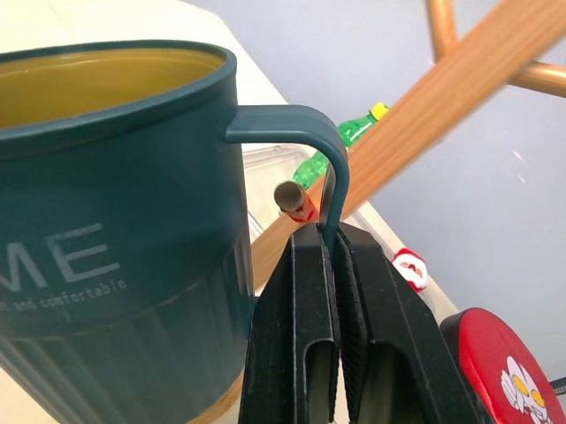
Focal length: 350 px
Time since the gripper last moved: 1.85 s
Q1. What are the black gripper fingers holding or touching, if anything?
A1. The handle of a mug

Q2. Along the viewing direction, how far away is the thin loop handle at pixel [318, 142] in cm? Just the number.
A2. 7.8

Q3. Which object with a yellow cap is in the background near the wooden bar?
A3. A green bottle

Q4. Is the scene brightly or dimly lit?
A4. Brightly lit

Q5. What depth does the camera see the spot at pixel [233, 154] at in cm? Just the number.
A5. 8.4

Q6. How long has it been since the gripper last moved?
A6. It has been 1.85 s since the gripper last moved.

